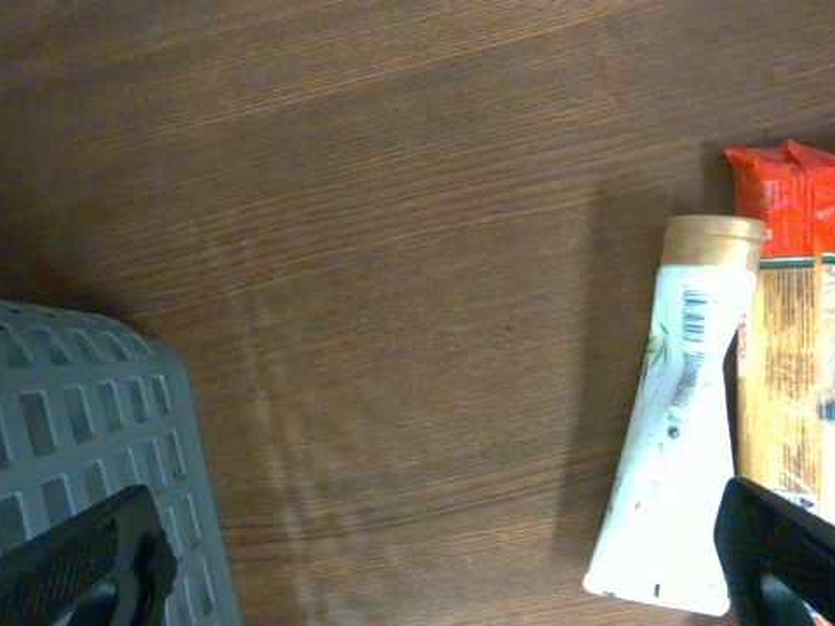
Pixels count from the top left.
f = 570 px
Q1. The white tube at (654, 559) — left of the gripper or not?
[a] No
[b] Yes
A1. a

Q2. What's the distance from the claw tips to the grey slotted basket at (40, 418)?
[a] 5.6 cm
[b] 10.6 cm
[c] 20.2 cm
A2. c

Q3. I'm the arm. In my wrist camera, how far is the white tube at (654, 559) above or below where I'm pointing?
[a] up 18.4 cm
[b] down 18.4 cm
A3. b

Q4. Lateral shift needed to align the end effector with the long package at (828, 411)?
[a] right 19.8 cm
[b] left 19.8 cm
A4. a

Q5. Distance of the long package at (828, 411) from the lens?
[a] 14.5 cm
[b] 28.6 cm
A5. b

Q6. If the end effector travels 7.2 cm straight along where it's pointed, does it stop short of the white tube at (654, 559)?
[a] Yes
[b] No
A6. a

